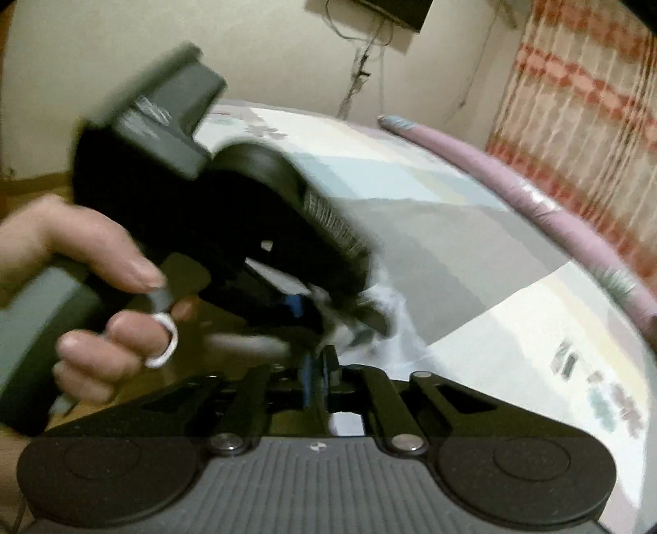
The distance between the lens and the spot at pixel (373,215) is 40.8 cm.
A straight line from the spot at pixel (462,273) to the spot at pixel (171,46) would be 145.9 cm long.
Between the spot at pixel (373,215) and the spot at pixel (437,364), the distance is 24.1 cm.
